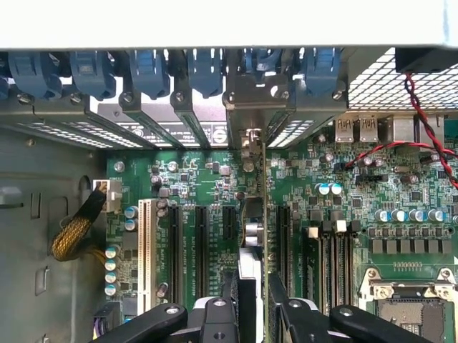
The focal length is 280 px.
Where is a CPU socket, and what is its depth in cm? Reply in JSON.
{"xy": [412, 311], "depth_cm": 21.0}
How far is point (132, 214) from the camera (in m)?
0.21
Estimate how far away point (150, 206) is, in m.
0.20
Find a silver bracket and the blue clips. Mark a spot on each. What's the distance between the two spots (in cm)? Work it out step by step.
Silver bracket: pixel (247, 108), depth ≈ 11.0 cm
Blue clips: pixel (206, 72), depth ≈ 9.7 cm
Difference across the image ≈ 1.8 cm
Depth difference = 11.0 − 9.7 = 1.3 cm
Distance = √(difference across the image² + depth difference²) = √(1.8² + 1.3²) = 2.2 cm
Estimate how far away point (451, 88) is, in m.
0.14
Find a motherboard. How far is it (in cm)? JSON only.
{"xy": [192, 179], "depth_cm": 21.8}
